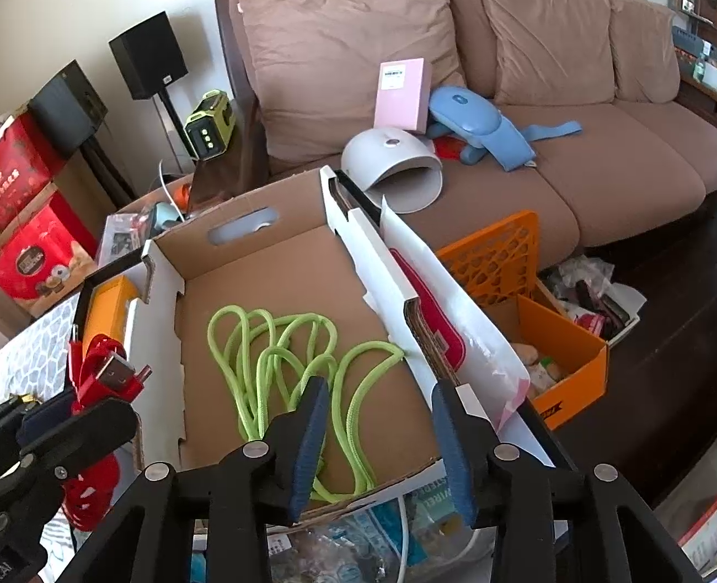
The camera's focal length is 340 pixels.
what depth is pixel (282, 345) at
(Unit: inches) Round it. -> Maybe 9 inches.
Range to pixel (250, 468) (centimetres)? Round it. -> It's about 7 centimetres away.
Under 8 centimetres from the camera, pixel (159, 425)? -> No
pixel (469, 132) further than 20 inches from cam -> Yes
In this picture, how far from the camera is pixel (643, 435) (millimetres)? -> I'd say 598 millimetres.
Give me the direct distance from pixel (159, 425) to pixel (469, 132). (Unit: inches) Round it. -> It comes to 28 inches.
